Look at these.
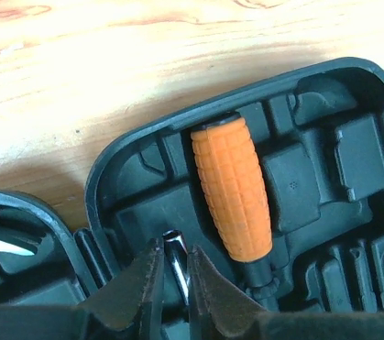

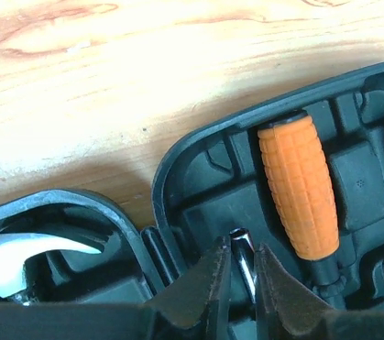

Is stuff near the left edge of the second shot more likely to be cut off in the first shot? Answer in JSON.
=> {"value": "yes"}
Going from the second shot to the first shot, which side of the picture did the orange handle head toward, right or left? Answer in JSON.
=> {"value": "left"}
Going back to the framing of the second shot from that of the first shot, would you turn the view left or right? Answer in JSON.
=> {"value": "left"}
